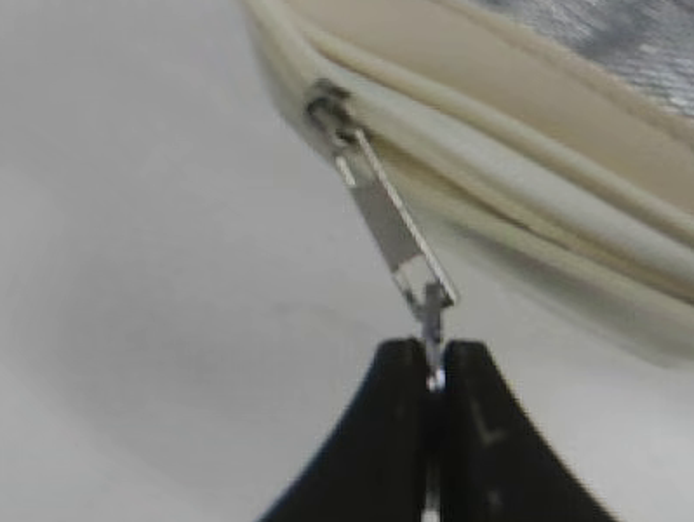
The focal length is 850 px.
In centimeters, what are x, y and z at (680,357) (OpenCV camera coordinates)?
(8.8, 2.5, 22.3)

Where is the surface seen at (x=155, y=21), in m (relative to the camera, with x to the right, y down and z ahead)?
(-0.059, -0.074, 0.266)

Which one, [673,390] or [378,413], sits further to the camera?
[673,390]

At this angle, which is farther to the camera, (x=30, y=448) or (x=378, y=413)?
(x=30, y=448)

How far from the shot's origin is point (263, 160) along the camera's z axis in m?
0.255

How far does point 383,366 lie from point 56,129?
0.191m

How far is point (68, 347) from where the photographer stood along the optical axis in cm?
26.1

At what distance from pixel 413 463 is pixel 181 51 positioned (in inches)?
7.94

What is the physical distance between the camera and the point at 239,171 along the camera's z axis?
10.08 inches

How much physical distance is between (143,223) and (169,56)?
0.171 ft

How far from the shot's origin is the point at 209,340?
25.2 cm

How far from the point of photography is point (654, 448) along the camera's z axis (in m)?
0.224

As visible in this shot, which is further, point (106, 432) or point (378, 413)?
point (106, 432)

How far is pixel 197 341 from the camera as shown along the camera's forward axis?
0.253m

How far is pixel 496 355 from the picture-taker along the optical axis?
0.774ft

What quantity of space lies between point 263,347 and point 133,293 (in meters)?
0.043

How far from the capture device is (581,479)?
0.749 ft

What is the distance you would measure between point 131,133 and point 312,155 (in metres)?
0.056

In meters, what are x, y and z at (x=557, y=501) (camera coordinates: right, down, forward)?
(0.019, 0.022, 0.080)

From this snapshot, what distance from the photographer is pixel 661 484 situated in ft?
0.733
